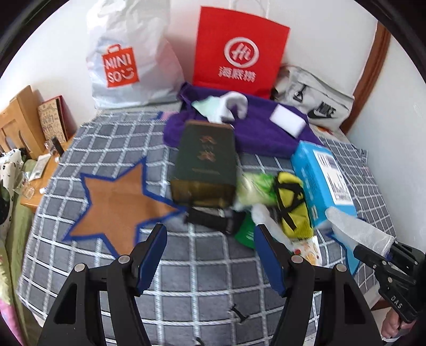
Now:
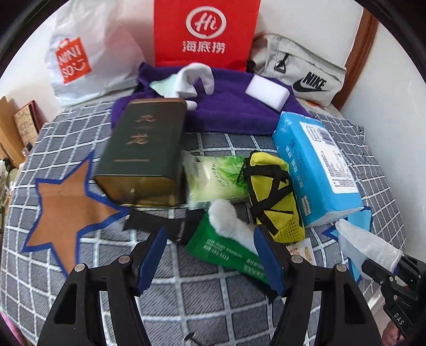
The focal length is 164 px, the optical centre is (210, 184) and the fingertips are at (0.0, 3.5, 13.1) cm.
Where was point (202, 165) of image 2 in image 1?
[245, 179]
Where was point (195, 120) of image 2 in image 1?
[237, 143]
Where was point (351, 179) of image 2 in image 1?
[348, 195]
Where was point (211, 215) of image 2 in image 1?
[253, 215]
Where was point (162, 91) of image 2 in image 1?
[204, 112]
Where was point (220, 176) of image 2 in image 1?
[257, 188]
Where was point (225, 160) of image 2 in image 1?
[259, 176]
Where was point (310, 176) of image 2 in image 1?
[318, 191]
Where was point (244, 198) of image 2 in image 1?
[274, 204]
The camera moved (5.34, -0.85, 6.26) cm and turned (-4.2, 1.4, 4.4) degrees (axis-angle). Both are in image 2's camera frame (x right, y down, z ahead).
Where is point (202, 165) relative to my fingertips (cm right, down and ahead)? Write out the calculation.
Match in image 1: (245, 179)
Lens distortion: small
Without the rotation = (245, 179) rotated by (4.2, -1.4, -4.4) degrees = (240, 164)
Disparity in x = 240 - 202 = 38 px
Pixels from centre = 240 - 210 = 30 px
Depth = (focal length * move right - pixels from centre * move ahead) / disparity = (164 * 5.34 - 30 * 6.26) / 38 = (875.76 - 187.8) / 38 = 687.96 / 38 = 18.1 cm
Right of the camera = (x - centre x) * depth / focal length = (202 - 210) * 18.1 / 164 = -0.9 cm
Down from the camera = (y - centre y) * depth / focal length = (165 - 184) * 18.1 / 164 = -2.1 cm
From the fingertips = (right, down, depth) - fingertips = (-0.9, -2.1, 18.1) - (0.0, 3.5, 13.1) = (-0.9, -5.6, 5.0) cm
If I closed now, would that point be between the fingertips? no
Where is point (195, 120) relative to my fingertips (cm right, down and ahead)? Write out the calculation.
Match in image 1: (237, 143)
Lens distortion: small
Without the rotation = (237, 143) rotated by (4.2, -1.4, -4.4) degrees = (230, 128)
Disparity in x = 230 - 195 = 35 px
Pixels from centre = 230 - 210 = 20 px
Depth = (focal length * move right - pixels from centre * move ahead) / disparity = (164 * 5.34 - 20 * 6.26) / 35 = (875.76 - 125.2) / 35 = 750.56 / 35 = 21.4 cm
Right of the camera ≈ -2.1 cm
Down from the camera ≈ -9.0 cm
From the fingertips = (right, down, depth) - fingertips = (-2.1, -9.0, 21.4) - (0.0, 3.5, 13.1) = (-2.1, -12.5, 8.3) cm
If I closed now, would that point be between the fingertips? no
